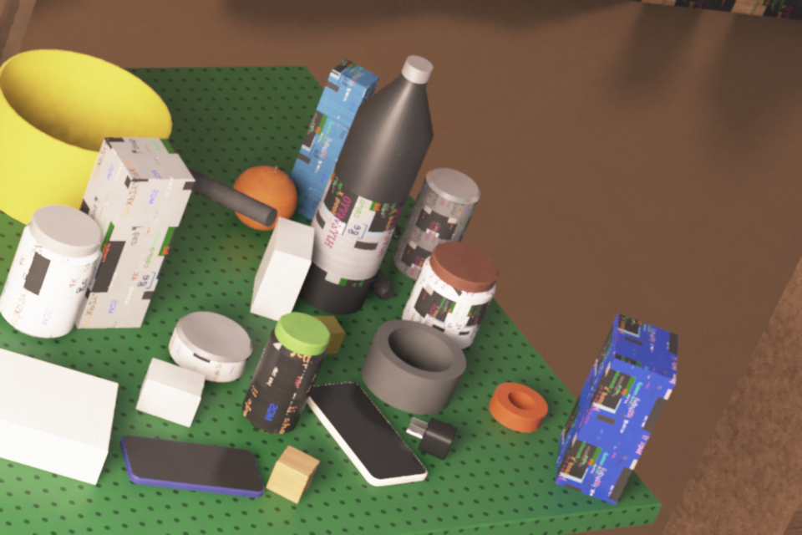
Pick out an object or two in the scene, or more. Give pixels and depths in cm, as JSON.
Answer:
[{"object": "box", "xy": [282, 269], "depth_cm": 360.0}]

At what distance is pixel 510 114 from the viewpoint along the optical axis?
6.052m

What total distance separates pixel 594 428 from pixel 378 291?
342mm

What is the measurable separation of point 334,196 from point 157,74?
1.453 feet

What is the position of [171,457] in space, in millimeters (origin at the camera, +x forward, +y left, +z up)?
(3356, 232, -193)

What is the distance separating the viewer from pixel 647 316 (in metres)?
5.644

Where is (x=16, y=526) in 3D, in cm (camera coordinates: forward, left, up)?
(319.6, 37.1, -25.0)

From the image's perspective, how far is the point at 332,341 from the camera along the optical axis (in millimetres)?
3608

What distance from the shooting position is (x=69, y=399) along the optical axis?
10.877ft

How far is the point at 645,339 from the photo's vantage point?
138.91 inches

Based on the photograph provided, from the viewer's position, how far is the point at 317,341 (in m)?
3.406

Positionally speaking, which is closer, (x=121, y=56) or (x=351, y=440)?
(x=351, y=440)

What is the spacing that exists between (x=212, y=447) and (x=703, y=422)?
215.5cm

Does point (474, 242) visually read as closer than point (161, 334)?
No

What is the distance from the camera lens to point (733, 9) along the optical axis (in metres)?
6.712

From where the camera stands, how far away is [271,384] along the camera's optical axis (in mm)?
3425

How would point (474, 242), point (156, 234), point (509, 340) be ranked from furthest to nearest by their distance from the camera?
point (474, 242) → point (509, 340) → point (156, 234)

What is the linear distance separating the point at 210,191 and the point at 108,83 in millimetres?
246
